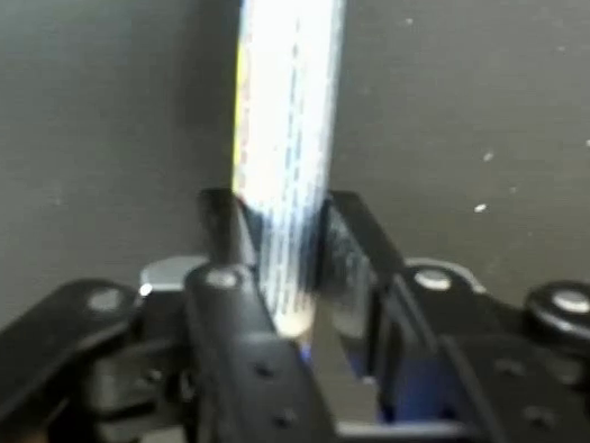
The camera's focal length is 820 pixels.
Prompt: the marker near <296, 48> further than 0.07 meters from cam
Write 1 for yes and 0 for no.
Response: 1

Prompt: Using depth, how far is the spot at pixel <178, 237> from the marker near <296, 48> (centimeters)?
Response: Approx. 6.2 centimeters

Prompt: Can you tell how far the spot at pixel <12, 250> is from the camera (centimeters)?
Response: Approx. 18.2 centimeters

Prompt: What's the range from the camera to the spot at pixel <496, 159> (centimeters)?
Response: Approx. 20.3 centimeters

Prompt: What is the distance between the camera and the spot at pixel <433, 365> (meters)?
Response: Approx. 0.114 meters

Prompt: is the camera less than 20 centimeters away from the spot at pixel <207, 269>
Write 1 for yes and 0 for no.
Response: 1

